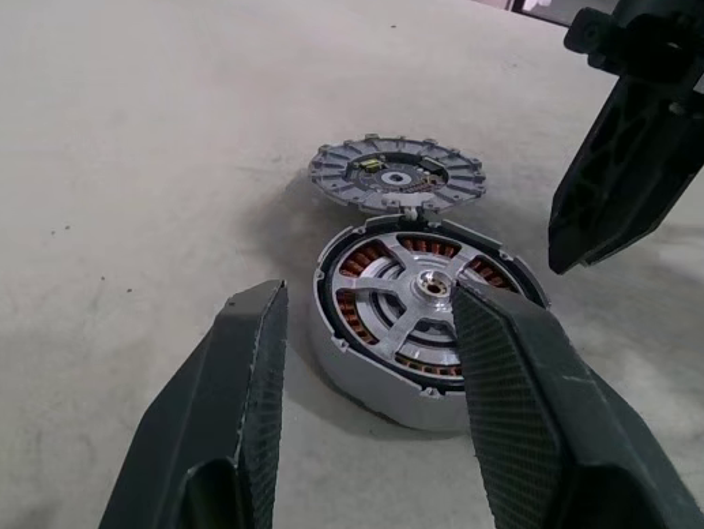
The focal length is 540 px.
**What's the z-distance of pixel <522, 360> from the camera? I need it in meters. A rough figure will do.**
0.07 m

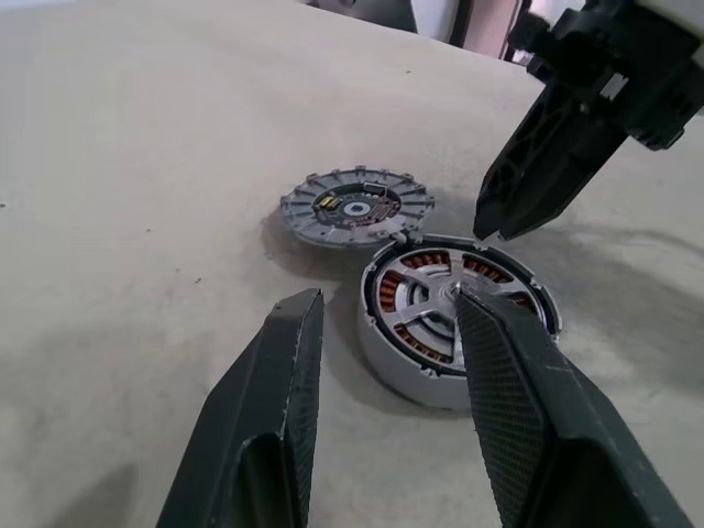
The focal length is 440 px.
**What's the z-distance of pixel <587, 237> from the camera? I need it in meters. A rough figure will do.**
0.30 m

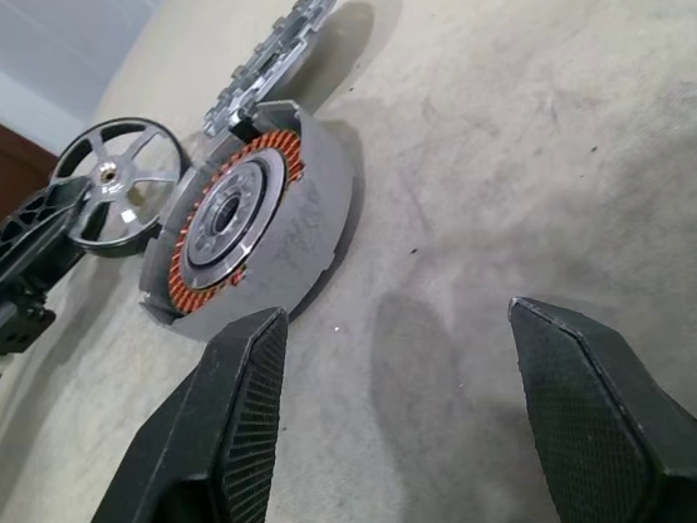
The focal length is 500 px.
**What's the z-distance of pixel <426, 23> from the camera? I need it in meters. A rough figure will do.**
0.20 m

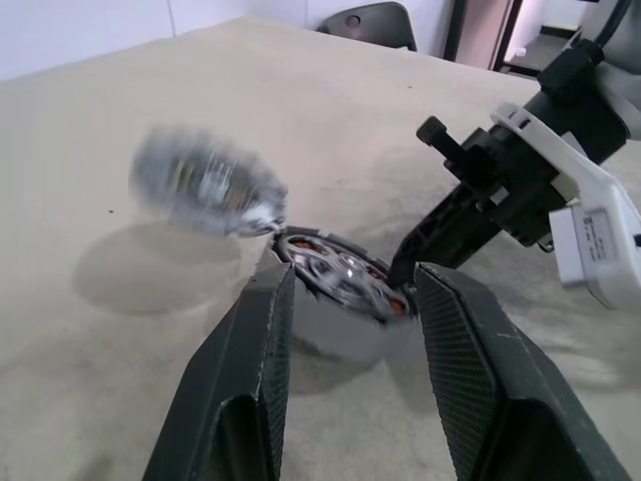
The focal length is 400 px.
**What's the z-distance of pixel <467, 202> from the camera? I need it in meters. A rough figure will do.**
0.21 m

